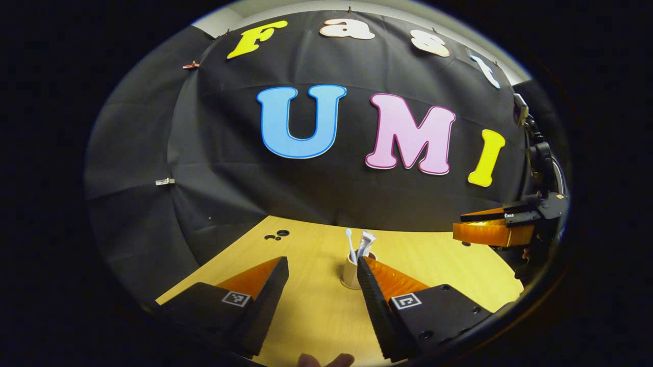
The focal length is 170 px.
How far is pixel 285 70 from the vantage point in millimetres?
458

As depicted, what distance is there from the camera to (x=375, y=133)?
52.7 cm

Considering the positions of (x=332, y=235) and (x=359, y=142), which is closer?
(x=359, y=142)

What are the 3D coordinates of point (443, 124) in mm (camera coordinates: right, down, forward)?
(453, -276, 468)

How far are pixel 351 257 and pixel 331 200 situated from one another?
0.340m

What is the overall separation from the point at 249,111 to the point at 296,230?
0.602m

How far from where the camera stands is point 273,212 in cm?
77.6

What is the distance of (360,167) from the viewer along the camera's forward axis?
58.8cm

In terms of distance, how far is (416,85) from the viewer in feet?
1.419

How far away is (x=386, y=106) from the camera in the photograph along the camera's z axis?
48.0 centimetres

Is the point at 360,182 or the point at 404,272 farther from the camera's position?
the point at 360,182

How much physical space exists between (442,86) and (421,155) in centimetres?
36.1

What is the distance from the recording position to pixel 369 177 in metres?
0.601

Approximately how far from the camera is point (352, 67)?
43.9 cm

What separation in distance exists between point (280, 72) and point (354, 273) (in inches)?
31.70

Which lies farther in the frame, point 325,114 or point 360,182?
point 360,182

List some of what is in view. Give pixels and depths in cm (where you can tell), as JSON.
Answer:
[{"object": "cream cup", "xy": [350, 275], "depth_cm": 37.6}, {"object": "yellow wooden table", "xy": [306, 315]}, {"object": "white toothbrush", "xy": [348, 235]}]

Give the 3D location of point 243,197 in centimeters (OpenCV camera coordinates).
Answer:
(-39.0, 5.1, 70.0)
